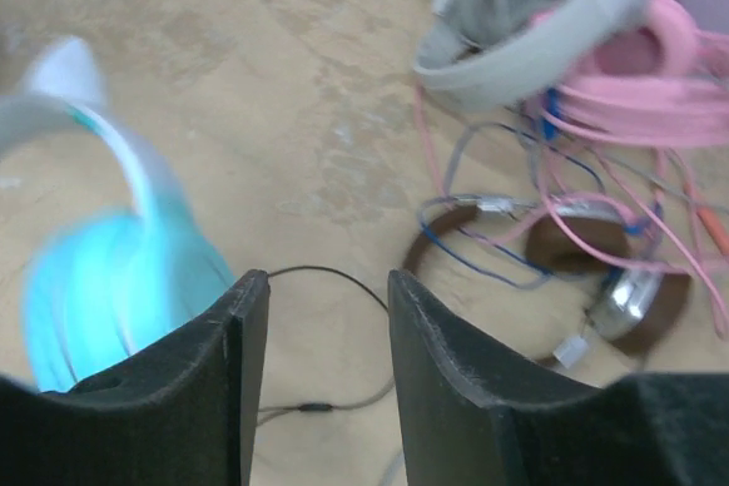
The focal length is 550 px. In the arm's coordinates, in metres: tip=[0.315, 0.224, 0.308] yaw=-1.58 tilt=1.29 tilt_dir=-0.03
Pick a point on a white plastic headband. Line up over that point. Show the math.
White plastic headband: pixel (484, 83)
Where the gripper would land: (312, 389)
Error right in the image ~ 0.125 m
Error up in the image ~ 0.210 m
Image right, in the arm's axes = (cos(yaw), sin(yaw)) = (cos(-1.58), sin(-1.58)) = (-0.009, -1.000)
Image up, in the arm's axes = (-sin(yaw), cos(yaw)) = (1.000, -0.009)
Move = error right * image right + error up * image up = 0.125 * (-0.009, -1.000) + 0.210 * (1.000, -0.009) = (0.209, -0.127) m
New position = tip + move = (0.315, 0.224) + (0.209, -0.127) = (0.524, 0.097) m
Length of the move = sqrt(0.209**2 + (-0.127)**2) = 0.245 m
Already lined up (within 0.02 m)? 0.245 >= 0.02, so no
